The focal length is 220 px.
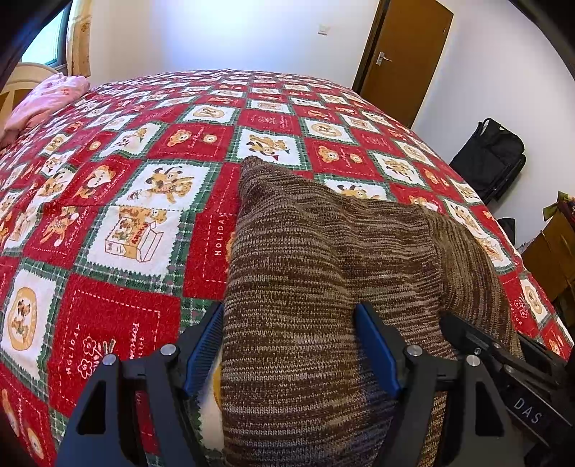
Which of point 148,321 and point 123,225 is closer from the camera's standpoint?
point 148,321

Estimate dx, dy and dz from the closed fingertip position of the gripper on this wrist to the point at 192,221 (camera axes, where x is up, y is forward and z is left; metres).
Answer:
(0.055, 0.017, 0.069)

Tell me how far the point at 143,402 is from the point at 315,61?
2.279 m

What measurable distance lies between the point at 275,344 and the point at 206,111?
0.345 meters

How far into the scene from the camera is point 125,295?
104 mm

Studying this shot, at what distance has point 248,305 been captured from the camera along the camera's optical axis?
93 millimetres

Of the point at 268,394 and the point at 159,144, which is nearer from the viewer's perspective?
the point at 268,394

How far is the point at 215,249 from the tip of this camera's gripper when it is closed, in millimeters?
59

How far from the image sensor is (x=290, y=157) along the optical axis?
229 millimetres

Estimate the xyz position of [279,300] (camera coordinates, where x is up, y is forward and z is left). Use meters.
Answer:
(-0.022, 0.094, 0.004)

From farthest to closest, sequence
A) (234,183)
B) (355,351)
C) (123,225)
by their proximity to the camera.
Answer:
1. (234,183)
2. (123,225)
3. (355,351)

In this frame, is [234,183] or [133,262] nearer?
[133,262]

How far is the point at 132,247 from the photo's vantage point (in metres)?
0.124

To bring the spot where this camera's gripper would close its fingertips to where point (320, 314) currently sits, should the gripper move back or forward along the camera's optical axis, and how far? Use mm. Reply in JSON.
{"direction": "back", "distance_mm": 33}

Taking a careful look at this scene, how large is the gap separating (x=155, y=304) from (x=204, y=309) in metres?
0.030

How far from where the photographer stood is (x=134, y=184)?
0.528 ft

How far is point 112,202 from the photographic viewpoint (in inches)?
5.60

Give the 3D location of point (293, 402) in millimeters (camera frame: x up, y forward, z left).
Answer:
(-59, 72, -2)

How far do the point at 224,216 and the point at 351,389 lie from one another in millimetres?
135

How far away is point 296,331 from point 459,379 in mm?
71

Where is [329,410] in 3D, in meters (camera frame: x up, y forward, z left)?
(-0.066, 0.073, -0.016)

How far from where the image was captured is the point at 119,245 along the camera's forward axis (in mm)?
122

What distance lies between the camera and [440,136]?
1922 mm

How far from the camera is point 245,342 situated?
0.277 ft

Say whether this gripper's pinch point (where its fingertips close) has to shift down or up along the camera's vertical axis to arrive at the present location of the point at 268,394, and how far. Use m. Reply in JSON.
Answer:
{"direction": "down", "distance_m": 0.021}

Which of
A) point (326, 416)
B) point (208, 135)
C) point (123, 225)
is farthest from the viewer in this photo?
point (208, 135)

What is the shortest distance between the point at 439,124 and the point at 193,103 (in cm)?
278.0
